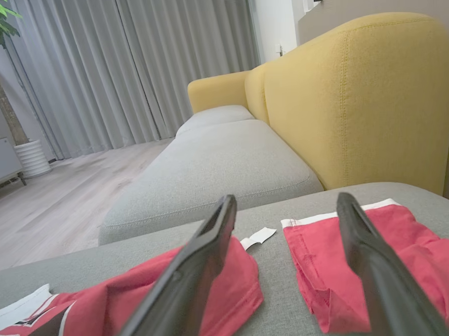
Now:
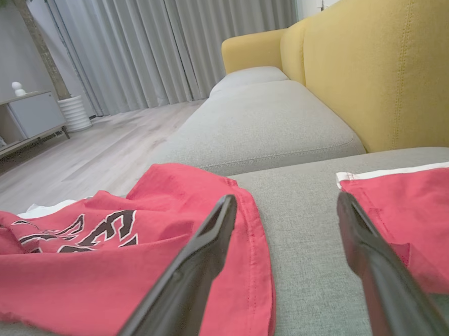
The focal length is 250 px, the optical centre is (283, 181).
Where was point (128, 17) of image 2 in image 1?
[92, 61]
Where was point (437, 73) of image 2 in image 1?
[373, 117]
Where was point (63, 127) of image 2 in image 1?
[19, 173]
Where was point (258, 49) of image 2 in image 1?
[223, 89]
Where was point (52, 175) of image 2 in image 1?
[4, 227]
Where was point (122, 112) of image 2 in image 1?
[84, 155]
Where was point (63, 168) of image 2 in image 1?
[17, 218]
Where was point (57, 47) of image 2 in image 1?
[15, 92]
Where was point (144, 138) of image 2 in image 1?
[107, 181]
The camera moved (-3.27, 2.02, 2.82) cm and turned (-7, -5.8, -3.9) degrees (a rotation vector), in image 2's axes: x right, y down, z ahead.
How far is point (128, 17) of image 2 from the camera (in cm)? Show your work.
In image 1: (92, 61)
Lens distortion: too large to triangulate
Depth by eye ≈ 290.3 cm
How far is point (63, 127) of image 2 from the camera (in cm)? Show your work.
In image 1: (19, 173)
Lens distortion: too large to triangulate
Depth by eye ≈ 244.8 cm
